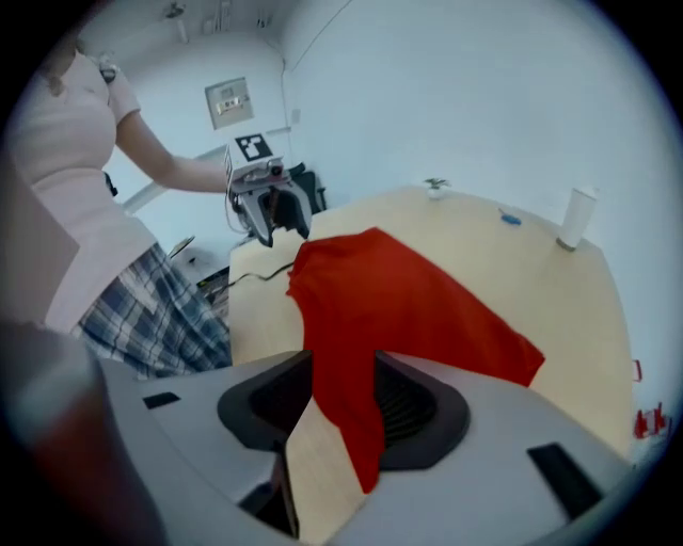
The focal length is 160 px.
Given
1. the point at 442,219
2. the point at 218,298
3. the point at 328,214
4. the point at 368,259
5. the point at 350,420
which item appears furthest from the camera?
the point at 218,298

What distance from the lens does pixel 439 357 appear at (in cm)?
15.5

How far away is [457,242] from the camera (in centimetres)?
33.0

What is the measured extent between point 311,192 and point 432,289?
5.918 ft

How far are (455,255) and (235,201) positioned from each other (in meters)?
0.42

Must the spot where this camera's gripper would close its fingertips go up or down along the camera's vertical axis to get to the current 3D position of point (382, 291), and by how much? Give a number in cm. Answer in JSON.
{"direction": "up", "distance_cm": 2.3}

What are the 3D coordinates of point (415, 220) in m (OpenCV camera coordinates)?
(0.225, -0.162, 0.458)

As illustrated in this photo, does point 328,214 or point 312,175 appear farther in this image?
point 312,175

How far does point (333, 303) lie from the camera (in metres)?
0.24

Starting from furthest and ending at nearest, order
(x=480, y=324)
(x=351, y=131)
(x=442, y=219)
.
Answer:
1. (x=351, y=131)
2. (x=442, y=219)
3. (x=480, y=324)

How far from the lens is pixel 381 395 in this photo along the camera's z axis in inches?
3.49

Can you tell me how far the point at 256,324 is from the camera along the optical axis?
244mm

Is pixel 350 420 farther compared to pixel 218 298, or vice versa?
pixel 218 298

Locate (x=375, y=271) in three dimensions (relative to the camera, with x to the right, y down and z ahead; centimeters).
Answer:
(6.0, -0.3, 29.1)

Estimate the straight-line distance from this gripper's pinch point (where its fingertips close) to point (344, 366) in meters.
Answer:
0.09

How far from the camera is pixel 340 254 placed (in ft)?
1.15

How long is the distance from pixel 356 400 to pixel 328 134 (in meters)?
1.77

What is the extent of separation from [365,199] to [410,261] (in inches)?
20.93

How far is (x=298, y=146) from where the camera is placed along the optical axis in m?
1.59

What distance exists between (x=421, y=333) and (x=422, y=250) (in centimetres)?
20.5

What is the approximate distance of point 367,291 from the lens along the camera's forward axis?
25.5 cm

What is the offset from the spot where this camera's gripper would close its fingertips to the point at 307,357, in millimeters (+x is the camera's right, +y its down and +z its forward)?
(-16, 3, -8)

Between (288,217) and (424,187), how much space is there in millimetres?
839

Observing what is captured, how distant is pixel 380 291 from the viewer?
25.0cm

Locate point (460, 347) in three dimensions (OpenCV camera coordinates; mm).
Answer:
(140, 88, 157)

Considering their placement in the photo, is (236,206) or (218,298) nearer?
(236,206)

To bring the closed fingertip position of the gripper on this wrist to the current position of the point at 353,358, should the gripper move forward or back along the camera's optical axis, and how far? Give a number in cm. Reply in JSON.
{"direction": "forward", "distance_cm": 6.9}
